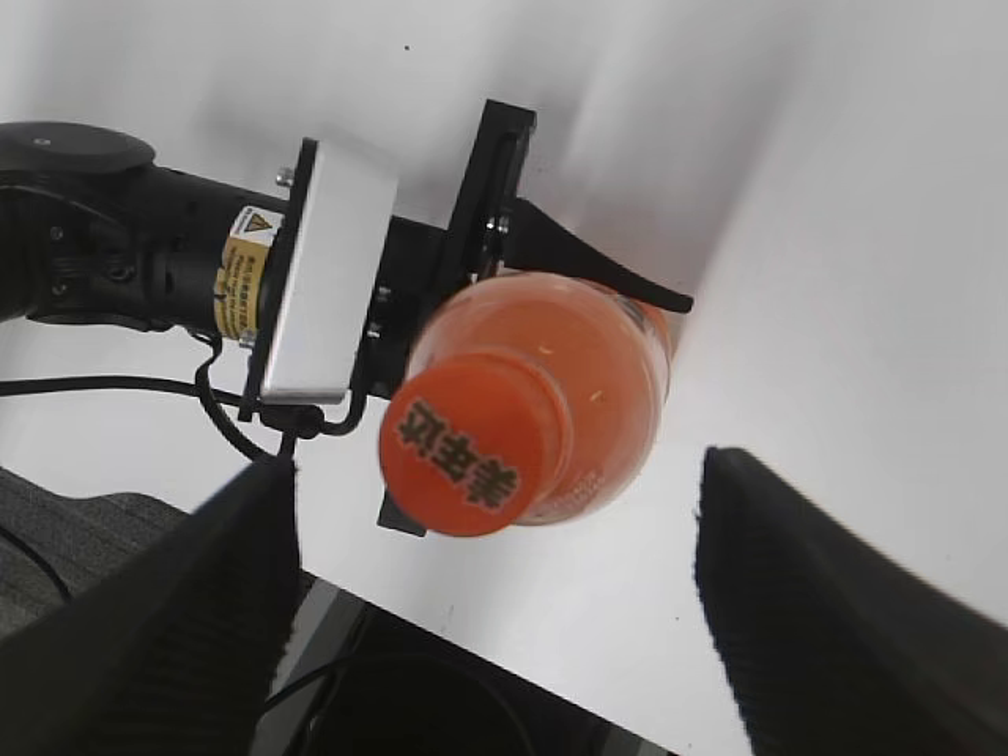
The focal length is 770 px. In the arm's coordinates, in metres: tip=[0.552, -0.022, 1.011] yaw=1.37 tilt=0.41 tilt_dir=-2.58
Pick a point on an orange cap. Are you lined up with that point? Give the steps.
Orange cap: pixel (474, 429)
Where the gripper would land: (510, 499)
Offset right in the picture ~ -0.006 m
Offset up in the picture ~ 0.011 m
Picture right, in the arm's axes = (cos(yaw), sin(yaw)) = (cos(1.37), sin(1.37)) = (0.199, 0.980)
Picture up, in the arm's axes = (-sin(yaw), cos(yaw)) = (-0.980, 0.199)
Move = offset right * picture right + offset up * picture up = -0.006 * (0.199, 0.980) + 0.011 * (-0.980, 0.199) = (-0.012, -0.004) m
Target = tip + move = (0.552, -0.022) + (-0.012, -0.004) = (0.540, -0.026) m
Distance to move = sqrt((-0.012)**2 + (-0.004)**2) = 0.013 m
Lined up (within 0.02 m)? 0.013 < 0.02, so yes
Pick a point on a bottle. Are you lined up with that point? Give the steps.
Bottle: pixel (523, 416)
Where the gripper would land: (510, 499)
Offset right in the picture ~ 0.001 m
Offset up in the picture ~ 0.014 m
Picture right, in the arm's axes = (cos(yaw), sin(yaw)) = (cos(1.37), sin(1.37)) = (0.199, 0.980)
Picture up, in the arm's axes = (-sin(yaw), cos(yaw)) = (-0.980, 0.199)
Move = offset right * picture right + offset up * picture up = 0.001 * (0.199, 0.980) + 0.014 * (-0.980, 0.199) = (-0.014, 0.004) m
Target = tip + move = (0.552, -0.022) + (-0.014, 0.004) = (0.538, -0.018) m
Distance to move = sqrt((-0.014)**2 + 0.004**2) = 0.015 m
Lined up (within 0.02 m)? 0.015 < 0.02, so yes
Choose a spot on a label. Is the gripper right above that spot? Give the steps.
Label: pixel (254, 229)
Where the gripper would land: (510, 499)
Offset right in the picture ~ -0.127 m
Offset up in the picture ~ 0.047 m
Picture right, in the arm's axes = (cos(yaw), sin(yaw)) = (cos(1.37), sin(1.37)) = (0.199, 0.980)
Picture up, in the arm's axes = (-sin(yaw), cos(yaw)) = (-0.980, 0.199)
Move = offset right * picture right + offset up * picture up = -0.127 * (0.199, 0.980) + 0.047 * (-0.980, 0.199) = (-0.071, -0.115) m
Target = tip + move = (0.552, -0.022) + (-0.071, -0.115) = (0.481, -0.137) m
Distance to move = sqrt((-0.071)**2 + (-0.115)**2) = 0.135 m
Lined up (within 0.02 m)? 0.135 >= 0.02, so no
